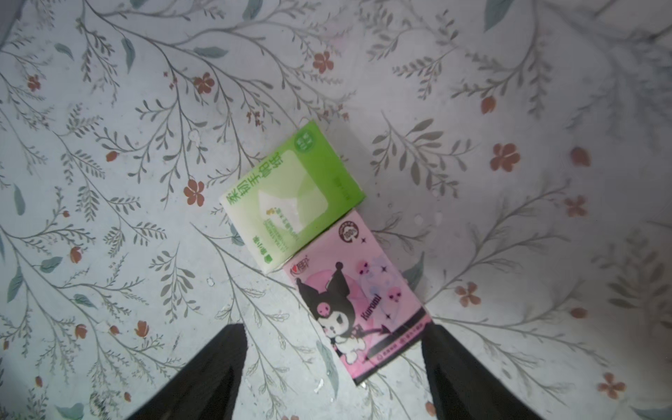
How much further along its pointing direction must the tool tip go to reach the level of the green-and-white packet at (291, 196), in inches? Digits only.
2.3
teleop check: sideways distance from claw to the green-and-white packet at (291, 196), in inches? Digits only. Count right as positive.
-1.0
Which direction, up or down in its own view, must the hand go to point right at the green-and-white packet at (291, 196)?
up
